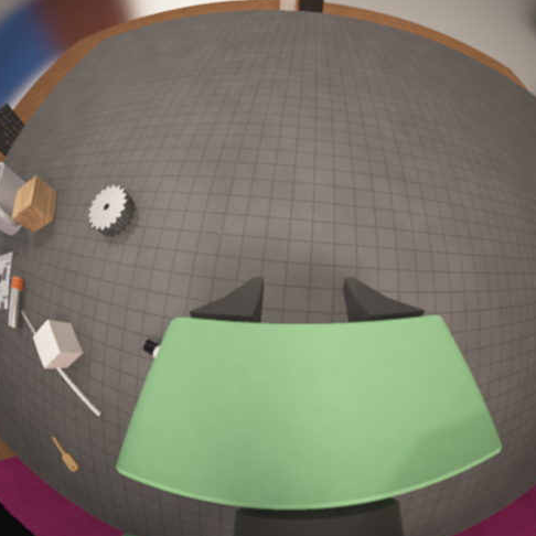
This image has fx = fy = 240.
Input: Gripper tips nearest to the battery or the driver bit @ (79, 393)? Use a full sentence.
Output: Of the battery and the driver bit @ (79, 393), the one with less distance to the fingertips is the driver bit.
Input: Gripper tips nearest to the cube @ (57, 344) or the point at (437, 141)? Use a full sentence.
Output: Of the cube @ (57, 344) and the point at (437, 141), the one with less distance to the fingertips is the cube @ (57, 344).
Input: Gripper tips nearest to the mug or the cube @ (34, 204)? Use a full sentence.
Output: Of the mug and the cube @ (34, 204), the one with less distance to the fingertips is the cube.
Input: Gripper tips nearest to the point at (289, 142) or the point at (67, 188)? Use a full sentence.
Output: Of the point at (289, 142) and the point at (67, 188), the one with less distance to the fingertips is the point at (289, 142).
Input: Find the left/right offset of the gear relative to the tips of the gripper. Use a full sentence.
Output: I need to move sideways to line up with the gear, and the move is 179 mm to the left.
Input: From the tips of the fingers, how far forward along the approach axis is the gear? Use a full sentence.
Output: The gripper's remaining advance to be level with the gear is 78 mm.
